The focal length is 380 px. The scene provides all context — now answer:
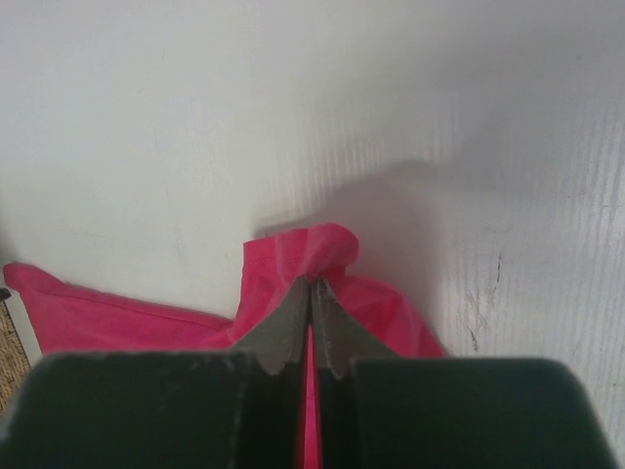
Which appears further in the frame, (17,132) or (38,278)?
(38,278)

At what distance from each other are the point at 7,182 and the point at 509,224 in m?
0.495

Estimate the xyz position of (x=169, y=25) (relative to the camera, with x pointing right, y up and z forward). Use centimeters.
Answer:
(-8.9, 13.2, 23.4)

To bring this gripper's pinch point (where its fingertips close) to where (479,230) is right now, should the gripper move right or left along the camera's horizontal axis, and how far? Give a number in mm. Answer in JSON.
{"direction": "right", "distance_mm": 80}

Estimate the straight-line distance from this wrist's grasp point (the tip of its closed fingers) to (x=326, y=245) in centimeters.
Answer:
1.7

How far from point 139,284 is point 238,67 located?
22.1 centimetres

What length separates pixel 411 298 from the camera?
20.9 cm

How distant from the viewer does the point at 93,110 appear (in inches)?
11.77

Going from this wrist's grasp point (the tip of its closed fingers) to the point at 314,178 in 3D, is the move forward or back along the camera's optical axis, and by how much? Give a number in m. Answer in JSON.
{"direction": "forward", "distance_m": 0.066}

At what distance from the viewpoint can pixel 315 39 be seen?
190mm

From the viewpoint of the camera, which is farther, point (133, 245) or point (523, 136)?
point (133, 245)

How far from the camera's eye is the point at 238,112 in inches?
8.98

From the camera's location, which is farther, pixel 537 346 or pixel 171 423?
pixel 537 346

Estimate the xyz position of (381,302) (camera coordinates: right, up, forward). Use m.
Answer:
(0.035, -0.032, 0.197)

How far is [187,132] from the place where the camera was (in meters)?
0.254

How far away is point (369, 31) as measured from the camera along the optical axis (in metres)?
0.176

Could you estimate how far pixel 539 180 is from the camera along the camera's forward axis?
0.160 meters

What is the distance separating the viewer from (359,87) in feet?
0.611

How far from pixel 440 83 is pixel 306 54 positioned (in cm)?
7.1

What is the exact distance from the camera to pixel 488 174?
0.557 ft

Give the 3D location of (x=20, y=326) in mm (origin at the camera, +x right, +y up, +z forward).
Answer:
(-422, -125, 542)

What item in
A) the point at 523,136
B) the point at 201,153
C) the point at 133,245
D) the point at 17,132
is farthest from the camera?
the point at 17,132

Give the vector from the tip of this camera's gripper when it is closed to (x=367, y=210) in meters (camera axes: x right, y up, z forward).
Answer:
(0.030, 0.033, 0.056)

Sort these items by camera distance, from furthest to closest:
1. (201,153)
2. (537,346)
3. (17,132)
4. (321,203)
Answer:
1. (17,132)
2. (201,153)
3. (321,203)
4. (537,346)

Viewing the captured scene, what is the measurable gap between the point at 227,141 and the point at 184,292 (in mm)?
139

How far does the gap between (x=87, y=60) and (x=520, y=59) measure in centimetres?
29.3

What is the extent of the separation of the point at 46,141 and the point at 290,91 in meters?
0.275
